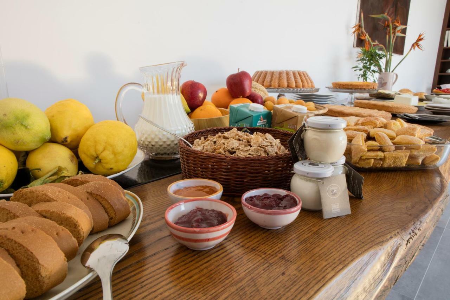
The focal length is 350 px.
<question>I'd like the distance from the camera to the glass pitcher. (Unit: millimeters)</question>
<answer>About 865 mm</answer>
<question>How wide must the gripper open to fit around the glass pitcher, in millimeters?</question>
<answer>About 171 mm</answer>
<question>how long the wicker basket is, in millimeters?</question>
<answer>About 207 mm</answer>
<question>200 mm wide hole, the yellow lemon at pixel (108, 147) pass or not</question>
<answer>Yes</answer>
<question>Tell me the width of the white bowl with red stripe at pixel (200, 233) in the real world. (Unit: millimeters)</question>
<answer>About 92 mm</answer>
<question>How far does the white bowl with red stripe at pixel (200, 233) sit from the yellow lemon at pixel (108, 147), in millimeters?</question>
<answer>About 299 mm</answer>
